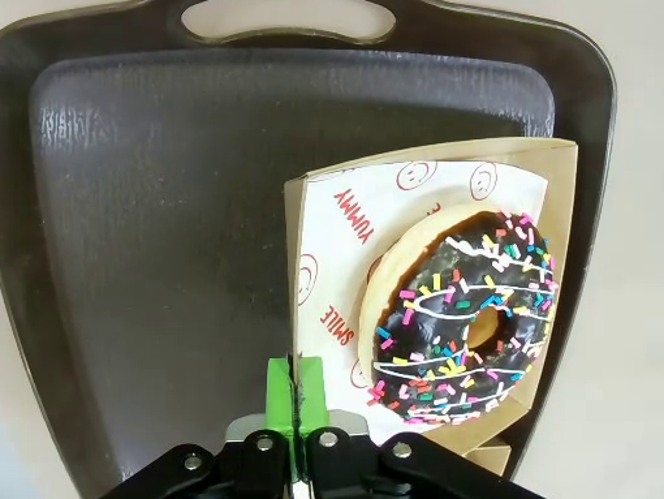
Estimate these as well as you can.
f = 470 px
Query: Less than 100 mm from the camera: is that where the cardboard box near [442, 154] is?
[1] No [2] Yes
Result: 1
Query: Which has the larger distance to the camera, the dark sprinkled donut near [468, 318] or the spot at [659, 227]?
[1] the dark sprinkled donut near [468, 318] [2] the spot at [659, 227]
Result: 2
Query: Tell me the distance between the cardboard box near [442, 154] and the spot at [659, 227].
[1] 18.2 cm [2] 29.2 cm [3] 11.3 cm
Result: 1
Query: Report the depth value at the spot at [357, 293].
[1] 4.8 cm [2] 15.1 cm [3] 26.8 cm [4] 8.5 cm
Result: 2
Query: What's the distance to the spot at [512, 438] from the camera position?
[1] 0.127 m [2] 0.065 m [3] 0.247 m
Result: 3
